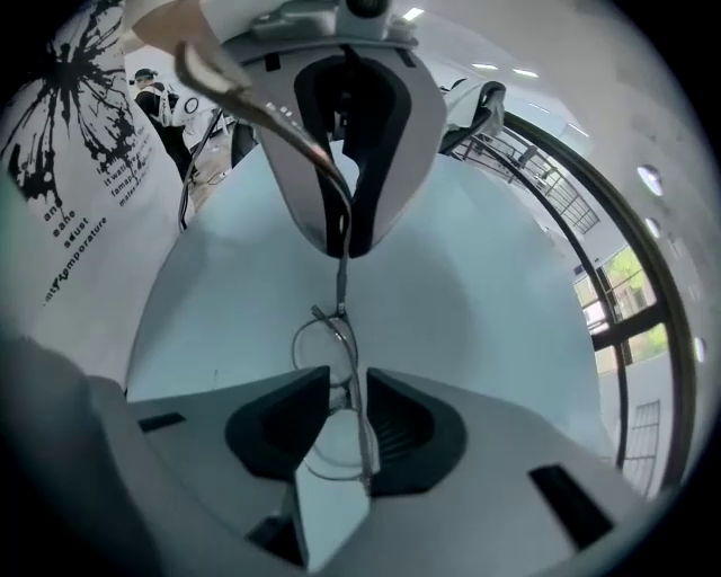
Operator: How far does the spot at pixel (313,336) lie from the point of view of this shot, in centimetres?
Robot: 14
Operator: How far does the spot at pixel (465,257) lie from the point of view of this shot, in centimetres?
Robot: 21
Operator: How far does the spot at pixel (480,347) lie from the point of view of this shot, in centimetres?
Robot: 16
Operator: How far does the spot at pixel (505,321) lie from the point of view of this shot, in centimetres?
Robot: 17
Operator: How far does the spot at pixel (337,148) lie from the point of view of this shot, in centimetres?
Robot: 35
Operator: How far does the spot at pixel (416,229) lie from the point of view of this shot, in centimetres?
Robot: 23
